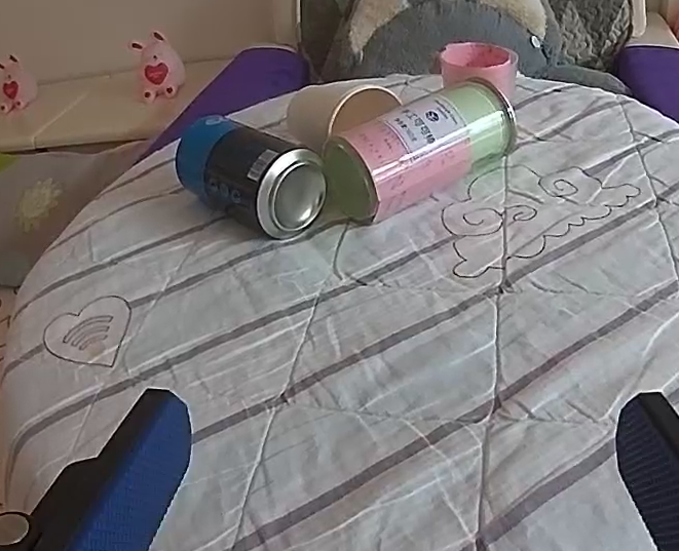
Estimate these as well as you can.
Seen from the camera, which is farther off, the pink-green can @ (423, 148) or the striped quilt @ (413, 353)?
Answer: I'd go with the pink-green can.
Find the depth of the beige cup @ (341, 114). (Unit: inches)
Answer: It's about 18.0 inches away.
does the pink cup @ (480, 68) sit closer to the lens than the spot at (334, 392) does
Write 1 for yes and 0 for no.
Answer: 0
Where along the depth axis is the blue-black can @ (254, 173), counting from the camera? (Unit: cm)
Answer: 41.6 centimetres.
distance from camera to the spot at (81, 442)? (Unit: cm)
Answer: Approximately 31.9 centimetres.
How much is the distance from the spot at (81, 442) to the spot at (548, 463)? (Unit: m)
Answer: Approximately 0.240 metres.
